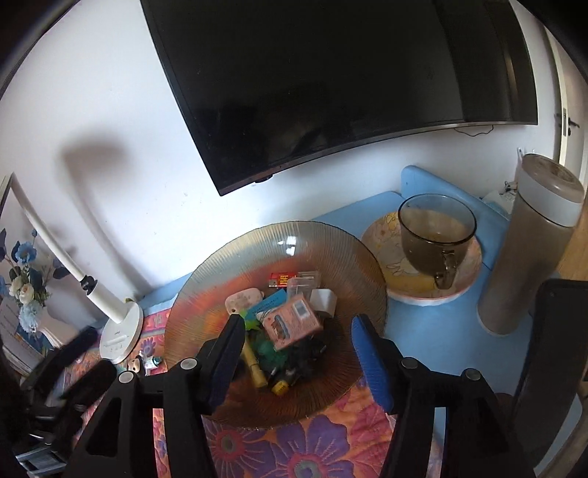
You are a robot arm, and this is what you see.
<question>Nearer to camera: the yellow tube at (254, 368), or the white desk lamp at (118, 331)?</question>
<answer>the yellow tube</answer>
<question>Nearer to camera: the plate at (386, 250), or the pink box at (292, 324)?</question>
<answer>the pink box</answer>
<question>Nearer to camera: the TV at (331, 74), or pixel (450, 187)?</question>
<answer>the TV at (331, 74)</answer>
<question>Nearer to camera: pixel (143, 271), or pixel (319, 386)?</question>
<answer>pixel (319, 386)</answer>
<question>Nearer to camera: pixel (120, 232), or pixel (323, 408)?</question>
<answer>pixel (323, 408)</answer>
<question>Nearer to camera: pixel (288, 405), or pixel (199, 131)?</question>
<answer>pixel (288, 405)</answer>
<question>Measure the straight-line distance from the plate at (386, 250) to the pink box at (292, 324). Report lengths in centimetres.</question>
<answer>roughly 18.5 centimetres</answer>
